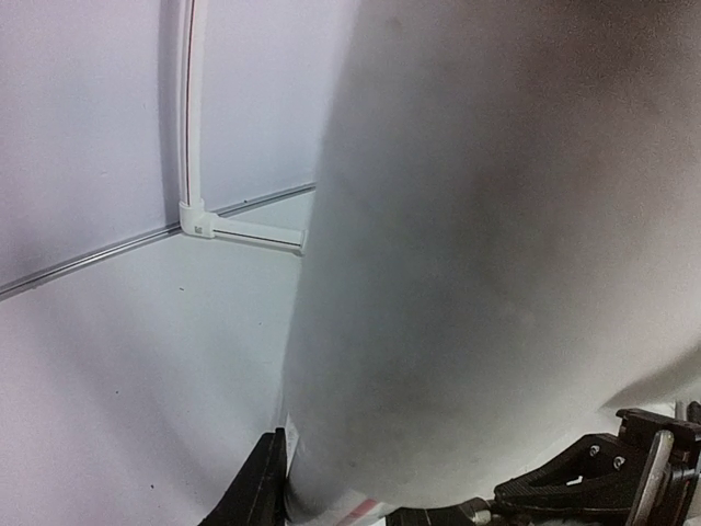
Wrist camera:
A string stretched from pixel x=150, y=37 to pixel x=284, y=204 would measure 31.5 centimetres.
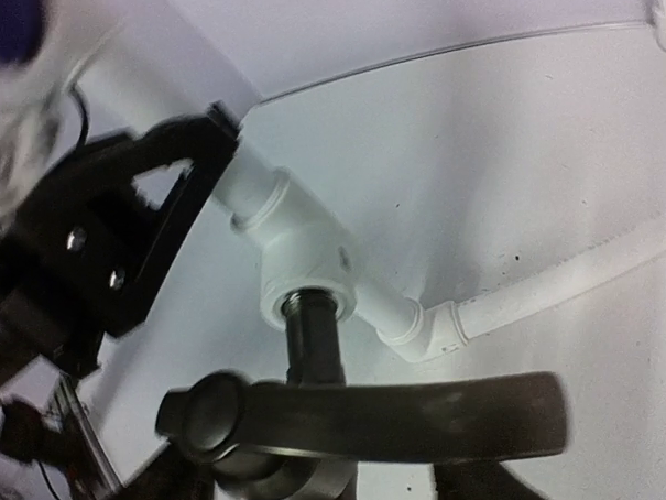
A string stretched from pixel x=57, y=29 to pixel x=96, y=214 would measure 6.5 centimetres.
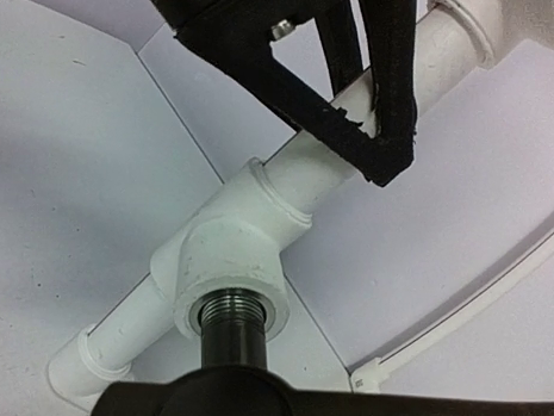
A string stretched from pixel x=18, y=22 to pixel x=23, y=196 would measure 32.2 centimetres.
